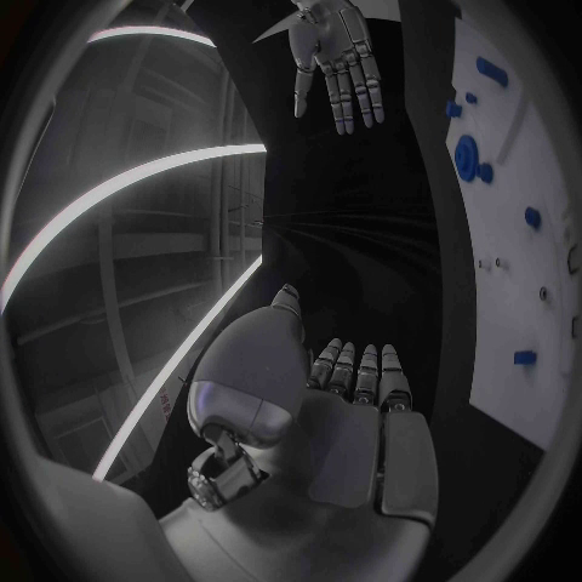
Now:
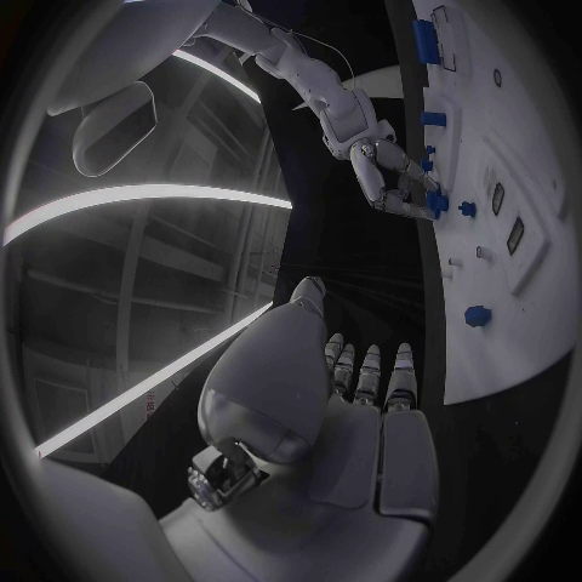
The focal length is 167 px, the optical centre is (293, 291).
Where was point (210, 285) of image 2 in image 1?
[193, 257]
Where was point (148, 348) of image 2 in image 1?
[148, 345]
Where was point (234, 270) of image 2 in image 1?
[215, 234]
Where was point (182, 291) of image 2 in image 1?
[166, 274]
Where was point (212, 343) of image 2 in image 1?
[209, 319]
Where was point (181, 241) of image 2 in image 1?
[153, 224]
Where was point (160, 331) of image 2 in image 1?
[155, 323]
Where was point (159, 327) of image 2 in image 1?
[153, 320]
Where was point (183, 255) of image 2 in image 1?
[159, 237]
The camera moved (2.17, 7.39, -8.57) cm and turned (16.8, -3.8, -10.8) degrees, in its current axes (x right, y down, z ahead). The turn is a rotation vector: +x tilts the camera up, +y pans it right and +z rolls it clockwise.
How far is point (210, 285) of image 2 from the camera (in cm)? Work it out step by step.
Same point in image 1: (193, 257)
Lens distortion: too large to triangulate
Depth by eye ≈ 222.9 cm
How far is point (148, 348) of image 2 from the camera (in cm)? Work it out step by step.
Same point in image 1: (148, 345)
Lens distortion: too large to triangulate
Depth by eye ≈ 172.4 cm
